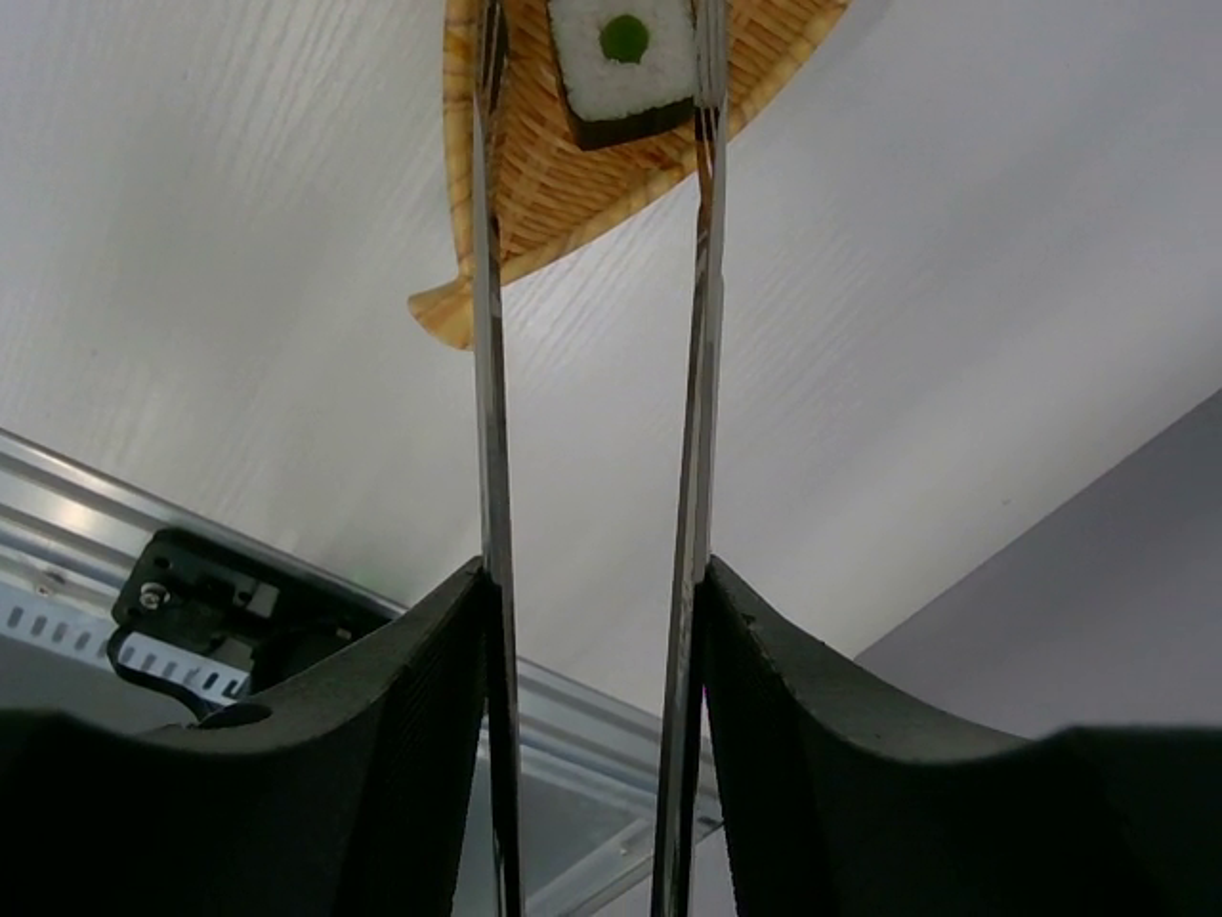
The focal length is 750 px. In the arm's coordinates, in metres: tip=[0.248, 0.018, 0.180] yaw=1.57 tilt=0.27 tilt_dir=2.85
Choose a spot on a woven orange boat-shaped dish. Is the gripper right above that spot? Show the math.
Woven orange boat-shaped dish: pixel (562, 195)
Where the gripper would land: (561, 265)
Offset right in the image: about -0.001 m
Offset up in the image: about 0.034 m
Image right, in the arm's axes = (cos(yaw), sin(yaw)) = (cos(1.57), sin(1.57)) = (0.001, 1.000)
Image up, in the arm's axes = (-sin(yaw), cos(yaw)) = (-1.000, 0.001)
Move = offset right * image right + offset up * image up = -0.001 * (0.001, 1.000) + 0.034 * (-1.000, 0.001) = (-0.034, -0.001) m
Target = tip + move = (0.248, 0.018) + (-0.034, -0.001) = (0.214, 0.017) m
Length of the move = sqrt((-0.034)^2 + (-0.001)^2) = 0.034 m
Lined up (within 0.02 m)? 0.034 >= 0.02, so no
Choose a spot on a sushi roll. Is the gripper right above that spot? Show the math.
Sushi roll: pixel (625, 52)
Where the gripper would land: (561, 265)
Offset right in the image: about 0.018 m
Offset up in the image: about 0.077 m
Image right, in the arm's axes = (cos(yaw), sin(yaw)) = (cos(1.57), sin(1.57)) = (0.001, 1.000)
Image up, in the arm's axes = (-sin(yaw), cos(yaw)) = (-1.000, 0.001)
Move = offset right * image right + offset up * image up = 0.018 * (0.001, 1.000) + 0.077 * (-1.000, 0.001) = (-0.077, 0.018) m
Target = tip + move = (0.248, 0.018) + (-0.077, 0.018) = (0.171, 0.036) m
Length of the move = sqrt((-0.077)^2 + 0.018^2) = 0.079 m
Lined up (within 0.02 m)? 0.079 >= 0.02, so no
